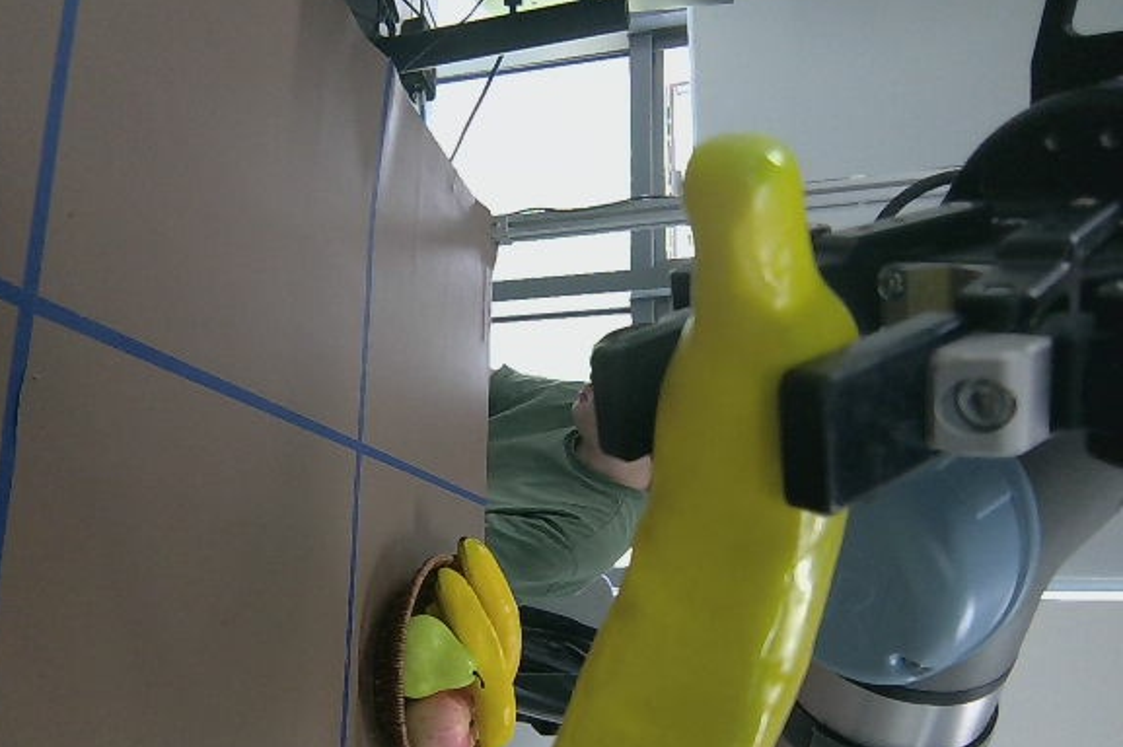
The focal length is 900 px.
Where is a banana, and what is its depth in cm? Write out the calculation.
Location: (475, 559)
Edge pixels: (468, 537), (520, 656)
Span in pixels = √((520 - 468)² + (656 - 537)²) = 130 px
Real span ≈ 13.5 cm
Distance = focal length × real span / span in pixels = 900 × 13.5 / 130 = 93.5 cm
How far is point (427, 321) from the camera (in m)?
1.015
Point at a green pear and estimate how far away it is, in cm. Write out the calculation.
Location: (442, 664)
Edge pixels: (440, 621), (440, 689)
Span in pixels = 689 - 621 = 68 px
Real span ≈ 6.3 cm
Distance = focal length × real span / span in pixels = 900 × 6.3 / 68 = 83.4 cm
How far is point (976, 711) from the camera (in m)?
0.296
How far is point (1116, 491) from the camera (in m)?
0.246
